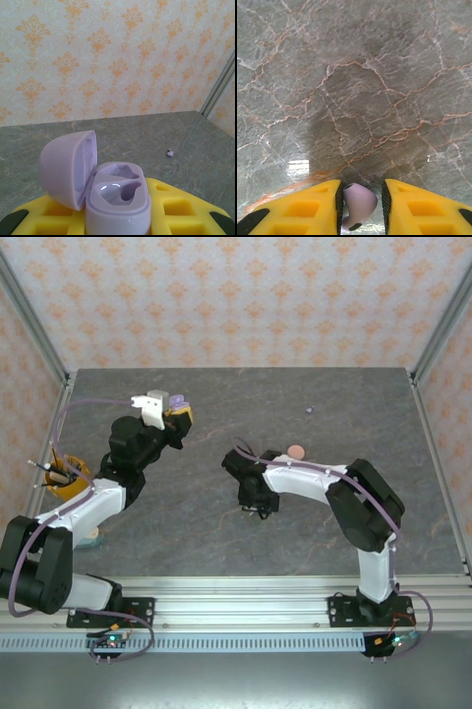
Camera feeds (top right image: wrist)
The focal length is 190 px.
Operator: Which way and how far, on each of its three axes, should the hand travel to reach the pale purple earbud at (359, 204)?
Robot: For the tool tip to get to the pale purple earbud at (359, 204), move it 2 millimetres left, 1 millimetre down and 9 millimetres back.
